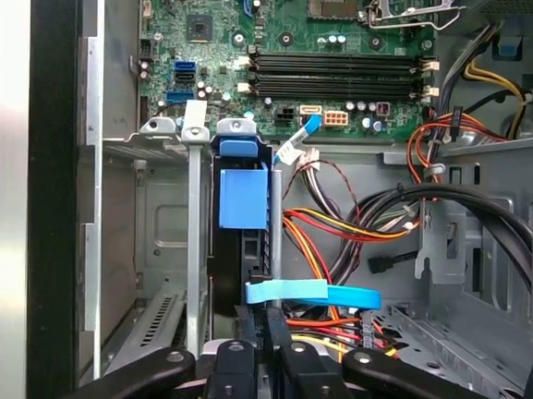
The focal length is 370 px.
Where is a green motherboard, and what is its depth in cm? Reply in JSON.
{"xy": [281, 6], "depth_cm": 30.1}
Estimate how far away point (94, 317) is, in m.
0.149
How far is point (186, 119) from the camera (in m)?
0.238
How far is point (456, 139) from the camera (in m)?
0.273
